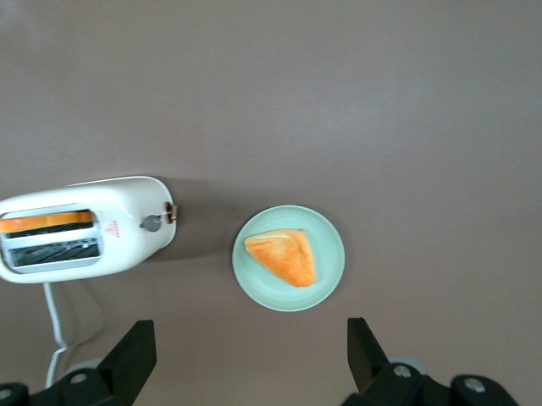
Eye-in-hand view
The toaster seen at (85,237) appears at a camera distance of 45.3 cm.
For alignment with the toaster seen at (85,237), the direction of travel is left.
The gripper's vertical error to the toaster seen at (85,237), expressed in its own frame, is 3.2 cm down.
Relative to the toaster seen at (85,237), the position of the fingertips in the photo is lower.
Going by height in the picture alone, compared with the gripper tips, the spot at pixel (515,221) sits higher.
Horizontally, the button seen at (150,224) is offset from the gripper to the left.
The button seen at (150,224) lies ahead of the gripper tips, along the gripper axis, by 30.1 cm.
